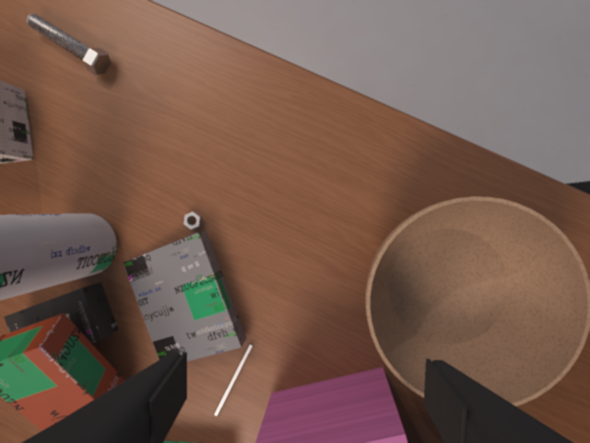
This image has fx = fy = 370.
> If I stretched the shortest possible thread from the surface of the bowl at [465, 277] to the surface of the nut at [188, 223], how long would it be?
approximately 14.4 cm
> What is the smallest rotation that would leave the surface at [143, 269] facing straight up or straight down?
approximately 14 degrees
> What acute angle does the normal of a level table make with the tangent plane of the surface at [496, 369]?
approximately 21 degrees
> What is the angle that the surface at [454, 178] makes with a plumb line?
approximately 90 degrees
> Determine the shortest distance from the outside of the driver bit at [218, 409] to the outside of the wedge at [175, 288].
approximately 0.4 cm
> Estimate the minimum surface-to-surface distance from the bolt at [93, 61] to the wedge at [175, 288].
approximately 15.4 cm
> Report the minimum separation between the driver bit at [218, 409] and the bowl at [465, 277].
approximately 10.6 cm
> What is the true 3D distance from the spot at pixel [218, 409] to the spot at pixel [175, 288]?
approximately 11.0 cm
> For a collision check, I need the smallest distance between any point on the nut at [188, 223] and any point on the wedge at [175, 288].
approximately 0.5 cm
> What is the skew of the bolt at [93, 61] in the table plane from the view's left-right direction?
approximately 32 degrees
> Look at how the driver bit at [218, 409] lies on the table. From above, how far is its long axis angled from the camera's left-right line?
approximately 63 degrees
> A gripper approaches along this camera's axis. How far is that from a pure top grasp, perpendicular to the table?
approximately 6 degrees
